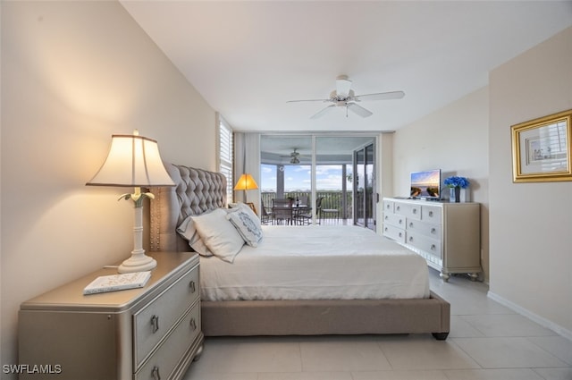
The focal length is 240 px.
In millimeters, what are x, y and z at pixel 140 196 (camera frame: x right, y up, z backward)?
(-825, -36, -1354)

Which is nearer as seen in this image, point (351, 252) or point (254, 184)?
point (351, 252)

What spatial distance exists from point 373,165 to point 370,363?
4650mm

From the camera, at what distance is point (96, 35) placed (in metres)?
1.41

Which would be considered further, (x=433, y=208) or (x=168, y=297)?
(x=433, y=208)

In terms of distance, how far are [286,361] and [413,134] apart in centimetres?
440

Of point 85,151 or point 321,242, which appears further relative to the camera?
point 321,242

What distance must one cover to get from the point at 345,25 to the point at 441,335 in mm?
2502

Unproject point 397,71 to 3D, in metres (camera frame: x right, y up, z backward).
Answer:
(1.16, 1.23, -2.49)

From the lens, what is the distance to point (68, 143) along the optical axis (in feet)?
4.04

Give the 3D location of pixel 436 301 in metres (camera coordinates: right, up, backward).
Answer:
(1.16, -0.86, -1.84)

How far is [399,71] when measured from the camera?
97.5 inches

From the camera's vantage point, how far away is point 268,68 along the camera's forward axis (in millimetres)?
2408

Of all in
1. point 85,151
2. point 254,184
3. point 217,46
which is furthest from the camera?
point 254,184

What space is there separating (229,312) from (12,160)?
4.98ft

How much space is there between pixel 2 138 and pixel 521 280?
3.76m

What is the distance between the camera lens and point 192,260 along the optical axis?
1.60 metres

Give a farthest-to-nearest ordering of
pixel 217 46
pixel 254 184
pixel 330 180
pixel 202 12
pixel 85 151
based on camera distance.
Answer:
pixel 330 180 → pixel 254 184 → pixel 217 46 → pixel 202 12 → pixel 85 151

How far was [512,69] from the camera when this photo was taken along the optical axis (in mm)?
2332

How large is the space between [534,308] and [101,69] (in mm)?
3876

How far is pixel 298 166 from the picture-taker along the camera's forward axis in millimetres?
6961

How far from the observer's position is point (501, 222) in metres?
2.46

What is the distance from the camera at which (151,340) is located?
111cm
